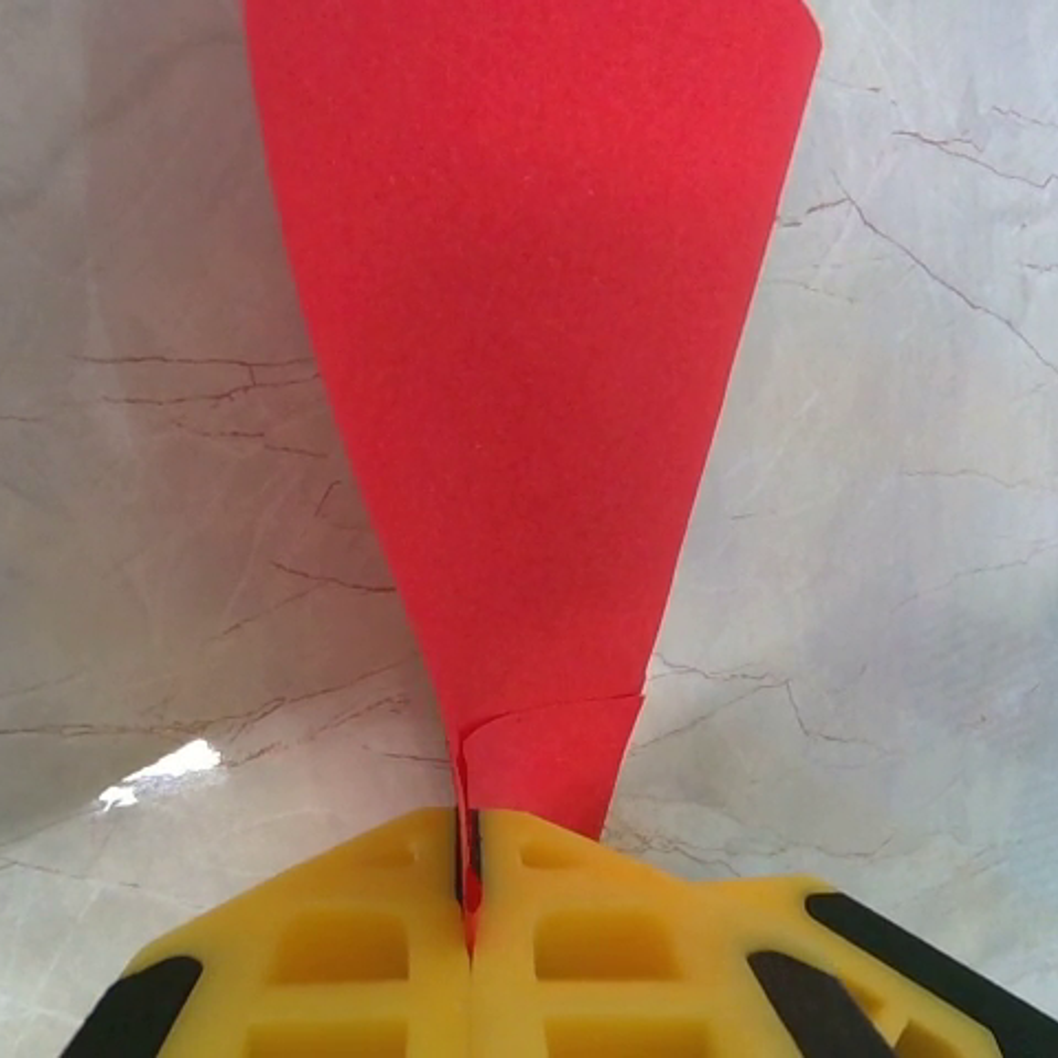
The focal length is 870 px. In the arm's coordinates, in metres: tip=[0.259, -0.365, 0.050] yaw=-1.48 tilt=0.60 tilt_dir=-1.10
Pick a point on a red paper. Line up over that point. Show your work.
Red paper: pixel (527, 188)
Spot straight below the gripper: (346, 744)
Gap right in the picture ≈ 0.022 m
Gap up in the picture ≈ 0.071 m
Picture right, in the arm's axes = (cos(yaw), sin(yaw)) = (cos(-1.48), sin(-1.48)) = (0.091, -0.996)
Picture up, in the arm's axes = (-sin(yaw), cos(yaw)) = (0.996, 0.091)
Move = gap right × picture right + gap up × picture up = 0.022 × (0.091, -0.996) + 0.071 × (0.996, 0.091) = (0.073, -0.015) m
New position = tip + move = (0.259, -0.365) + (0.073, -0.015) = (0.332, -0.380) m
Distance to move = √(0.073² + (-0.015)²) = 0.075 m
Lined up to begin with (within 0.02 m)? 0.075 ≥ 0.02, so no
